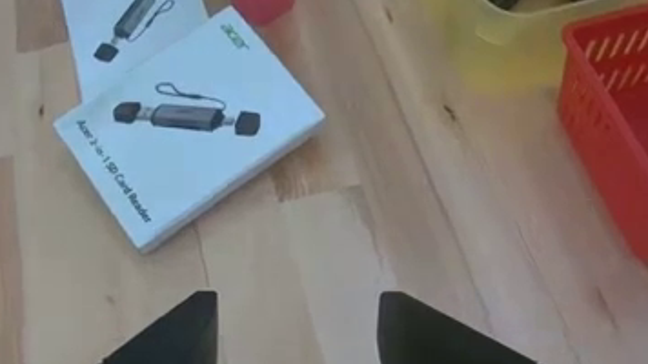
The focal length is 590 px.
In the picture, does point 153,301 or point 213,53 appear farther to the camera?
point 213,53

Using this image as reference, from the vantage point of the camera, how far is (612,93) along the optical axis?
33.2 centimetres

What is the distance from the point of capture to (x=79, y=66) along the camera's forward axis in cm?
32.9

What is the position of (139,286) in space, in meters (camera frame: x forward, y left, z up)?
(0.284, 0.092, -0.052)

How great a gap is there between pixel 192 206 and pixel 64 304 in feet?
0.265

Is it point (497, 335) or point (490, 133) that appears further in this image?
point (490, 133)

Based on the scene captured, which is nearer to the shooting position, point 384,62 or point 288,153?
point 288,153

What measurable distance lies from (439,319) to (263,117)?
22.0 cm

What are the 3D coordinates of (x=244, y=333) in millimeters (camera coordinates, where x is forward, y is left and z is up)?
(274, 38, -72)

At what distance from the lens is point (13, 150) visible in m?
0.321

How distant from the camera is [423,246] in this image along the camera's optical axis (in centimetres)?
29.7

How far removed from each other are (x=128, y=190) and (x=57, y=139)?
0.074 metres

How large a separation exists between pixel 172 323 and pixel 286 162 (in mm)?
234

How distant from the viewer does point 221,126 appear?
0.299 meters

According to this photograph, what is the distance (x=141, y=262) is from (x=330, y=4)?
196 millimetres

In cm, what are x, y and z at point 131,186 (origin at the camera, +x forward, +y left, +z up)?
(28.6, 9.6, -0.2)

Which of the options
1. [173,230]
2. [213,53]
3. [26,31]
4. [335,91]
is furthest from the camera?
[26,31]

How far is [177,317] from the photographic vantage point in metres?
0.089

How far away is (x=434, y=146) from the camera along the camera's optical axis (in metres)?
0.324

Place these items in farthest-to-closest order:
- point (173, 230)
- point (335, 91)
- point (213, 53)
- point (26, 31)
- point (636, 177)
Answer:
point (26, 31) > point (335, 91) > point (213, 53) > point (173, 230) > point (636, 177)

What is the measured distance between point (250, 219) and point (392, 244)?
2.84 inches

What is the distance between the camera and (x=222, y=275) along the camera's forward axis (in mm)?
287

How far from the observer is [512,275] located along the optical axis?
291mm
